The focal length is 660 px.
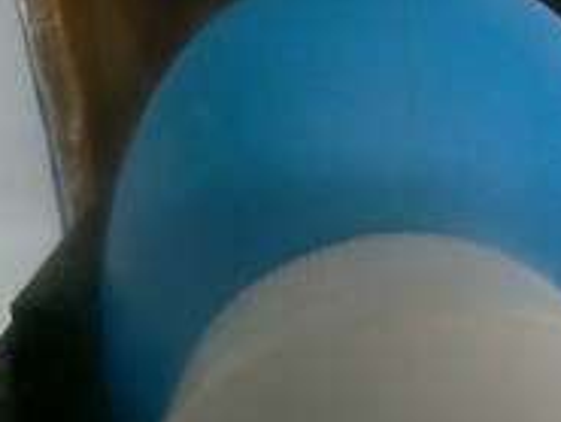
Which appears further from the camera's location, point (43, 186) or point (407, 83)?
point (43, 186)

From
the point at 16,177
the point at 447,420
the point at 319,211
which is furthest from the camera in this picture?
the point at 16,177

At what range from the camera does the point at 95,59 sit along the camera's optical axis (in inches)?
5.11

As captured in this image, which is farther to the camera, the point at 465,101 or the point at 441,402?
the point at 465,101

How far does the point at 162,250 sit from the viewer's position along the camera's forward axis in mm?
82

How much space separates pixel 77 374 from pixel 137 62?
97 mm

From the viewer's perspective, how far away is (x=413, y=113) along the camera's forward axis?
0.254 ft

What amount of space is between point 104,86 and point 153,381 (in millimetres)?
72

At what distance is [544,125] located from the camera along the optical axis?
80 mm

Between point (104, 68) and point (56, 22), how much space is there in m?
0.025

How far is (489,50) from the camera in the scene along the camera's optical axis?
8.1 cm

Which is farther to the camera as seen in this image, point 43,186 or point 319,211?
point 43,186

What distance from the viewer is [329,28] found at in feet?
0.266

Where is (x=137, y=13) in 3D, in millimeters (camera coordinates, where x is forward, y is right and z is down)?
(171, -37, -51)

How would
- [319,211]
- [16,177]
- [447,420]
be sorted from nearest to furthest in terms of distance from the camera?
[447,420], [319,211], [16,177]

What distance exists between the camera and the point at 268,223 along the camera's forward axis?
77mm

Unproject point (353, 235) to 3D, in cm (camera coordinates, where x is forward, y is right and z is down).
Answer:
(7.5, 0.8, 0.3)

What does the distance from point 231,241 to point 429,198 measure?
23mm

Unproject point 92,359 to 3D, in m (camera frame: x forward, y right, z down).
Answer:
(0.088, -0.025, 0.020)

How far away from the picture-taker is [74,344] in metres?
0.088

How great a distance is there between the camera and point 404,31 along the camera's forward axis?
0.264 ft

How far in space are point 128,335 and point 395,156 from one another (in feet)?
0.133
